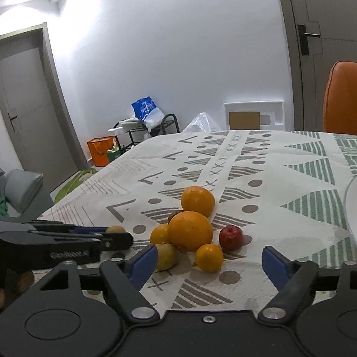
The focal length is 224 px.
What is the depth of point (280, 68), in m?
1.335
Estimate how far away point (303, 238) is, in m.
0.201
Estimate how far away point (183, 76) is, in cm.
164.1
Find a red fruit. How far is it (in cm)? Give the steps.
Location: (231, 237)
Edges: (225, 226), (236, 250)
Size in the image = √((236 − 225)² + (250 − 226)²) = 26 px
Real size ≈ 2.5 cm
Depth = focal length × real size ÷ size in the image = 224 × 2.5 ÷ 26 = 21.5 cm
